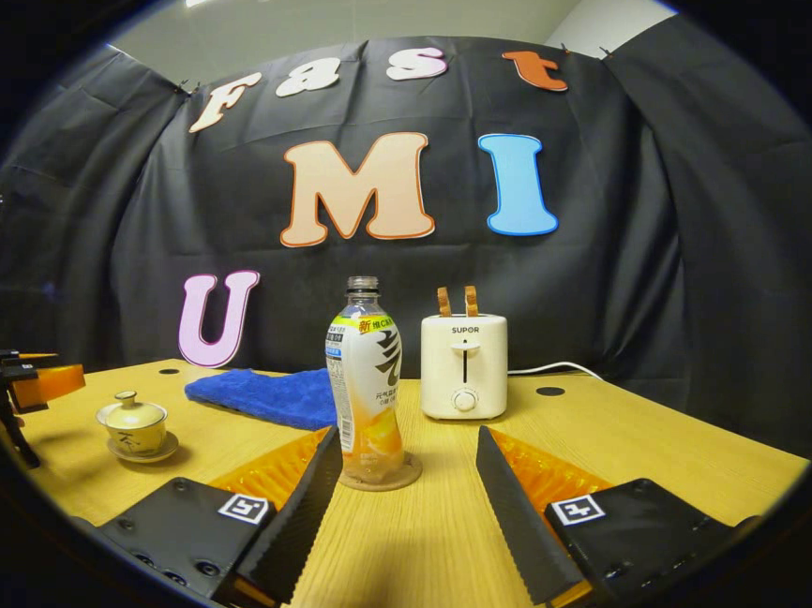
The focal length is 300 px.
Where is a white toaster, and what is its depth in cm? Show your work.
Pixel: (464, 364)
Endpoints: (421, 366), (506, 366)
Span in the image = 506 - 421 = 85 px
True span ≈ 13.6 cm
Depth = focal length * true span / span in the image = 300 * 13.6 / 85 = 48.0 cm
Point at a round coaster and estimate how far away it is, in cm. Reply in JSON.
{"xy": [407, 472], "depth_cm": 28.3}
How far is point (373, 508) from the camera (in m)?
0.227
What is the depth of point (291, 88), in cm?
77.2
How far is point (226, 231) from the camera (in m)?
0.760
